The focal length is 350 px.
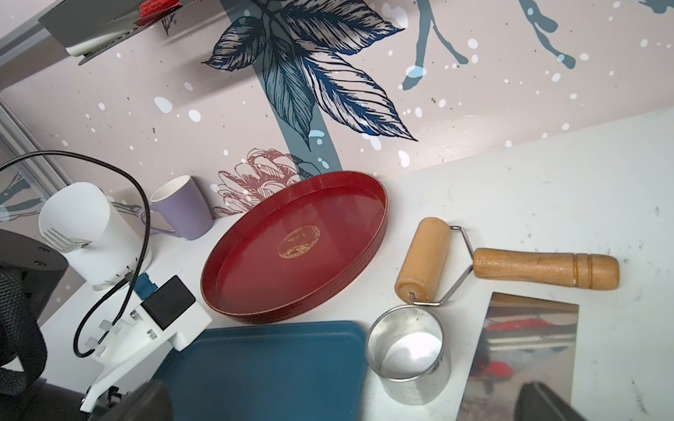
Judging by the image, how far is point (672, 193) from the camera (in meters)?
0.35

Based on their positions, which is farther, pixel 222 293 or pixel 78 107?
pixel 78 107

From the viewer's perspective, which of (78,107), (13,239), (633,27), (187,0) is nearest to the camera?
(13,239)

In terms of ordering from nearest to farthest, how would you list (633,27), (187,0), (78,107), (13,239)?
1. (13,239)
2. (187,0)
3. (633,27)
4. (78,107)

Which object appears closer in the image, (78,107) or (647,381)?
(647,381)

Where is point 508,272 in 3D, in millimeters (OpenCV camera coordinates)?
(161, 54, 332)

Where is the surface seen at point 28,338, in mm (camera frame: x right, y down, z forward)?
(-180, 69, 212)

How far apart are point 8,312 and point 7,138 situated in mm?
726

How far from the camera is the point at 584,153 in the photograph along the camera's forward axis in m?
0.46

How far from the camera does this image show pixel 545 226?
386 mm

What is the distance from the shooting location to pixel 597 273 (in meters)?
0.29

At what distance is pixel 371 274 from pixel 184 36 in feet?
1.56

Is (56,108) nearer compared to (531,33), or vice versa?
(531,33)

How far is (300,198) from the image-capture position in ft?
2.18

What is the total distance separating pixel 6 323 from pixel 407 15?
0.52m

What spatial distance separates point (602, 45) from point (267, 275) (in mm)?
547

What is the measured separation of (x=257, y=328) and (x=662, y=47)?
0.61m

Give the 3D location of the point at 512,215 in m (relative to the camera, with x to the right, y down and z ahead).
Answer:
(0.209, 0.005, 0.419)

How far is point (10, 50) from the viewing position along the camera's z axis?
594mm

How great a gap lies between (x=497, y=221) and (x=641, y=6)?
1.049 feet

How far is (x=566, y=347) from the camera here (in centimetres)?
28.3

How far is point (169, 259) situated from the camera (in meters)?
0.69

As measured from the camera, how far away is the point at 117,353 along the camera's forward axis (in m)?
0.26
